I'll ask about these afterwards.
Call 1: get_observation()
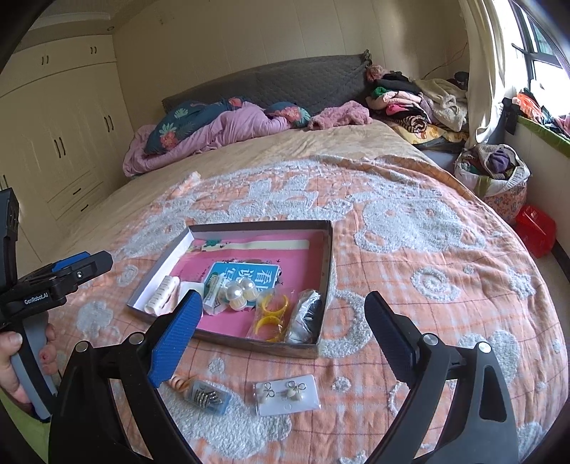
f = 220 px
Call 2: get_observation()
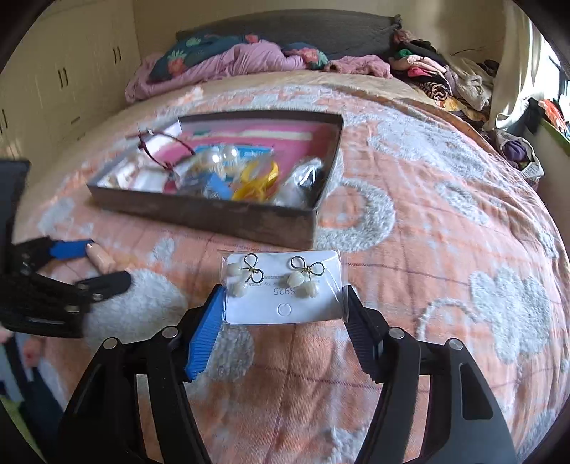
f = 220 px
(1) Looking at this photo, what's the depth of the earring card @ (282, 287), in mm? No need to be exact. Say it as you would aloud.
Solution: One hundred twelve millimetres
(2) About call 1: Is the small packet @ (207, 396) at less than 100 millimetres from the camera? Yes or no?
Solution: No
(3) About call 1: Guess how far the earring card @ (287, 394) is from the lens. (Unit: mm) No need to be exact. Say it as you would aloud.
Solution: One hundred seventy-eight millimetres
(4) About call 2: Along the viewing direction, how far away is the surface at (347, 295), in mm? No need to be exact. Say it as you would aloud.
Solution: One hundred two millimetres
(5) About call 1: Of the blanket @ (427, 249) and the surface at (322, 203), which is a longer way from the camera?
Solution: The surface at (322, 203)
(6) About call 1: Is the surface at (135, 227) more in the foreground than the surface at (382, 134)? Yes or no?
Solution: Yes
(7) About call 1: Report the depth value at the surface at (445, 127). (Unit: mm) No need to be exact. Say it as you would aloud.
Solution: One thousand ninety-six millimetres
